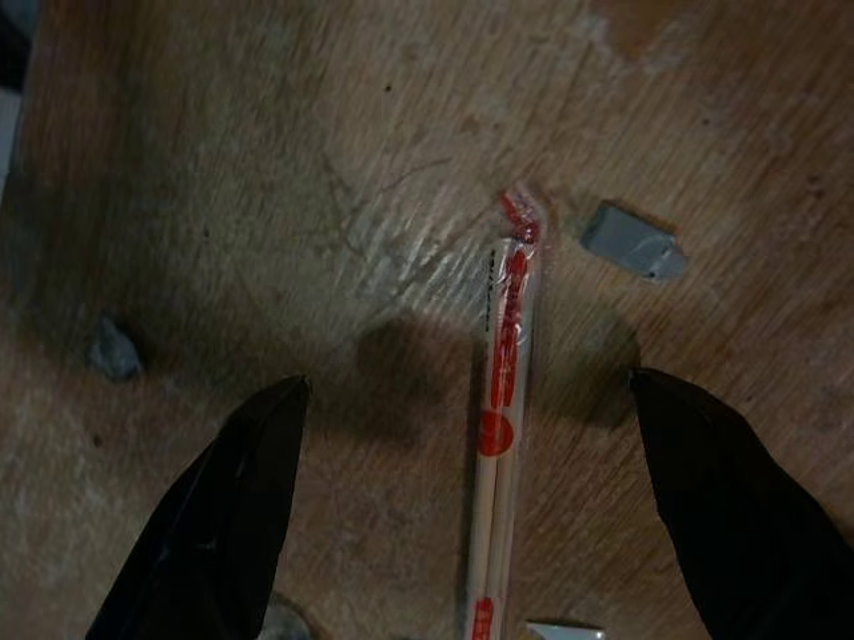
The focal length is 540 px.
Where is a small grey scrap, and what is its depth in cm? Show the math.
Location: (630, 240)
Edges: (589, 221), (684, 267)
Span in pixels = √((684 - 589)² + (267 - 221)²) = 106 px
Actual span ≈ 1.9 cm
Depth = focal length × actual span / span in pixels = 540 × 1.9 / 106 = 9.7 cm
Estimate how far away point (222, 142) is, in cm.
10.9
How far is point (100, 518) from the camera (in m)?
0.150
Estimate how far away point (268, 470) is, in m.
0.084
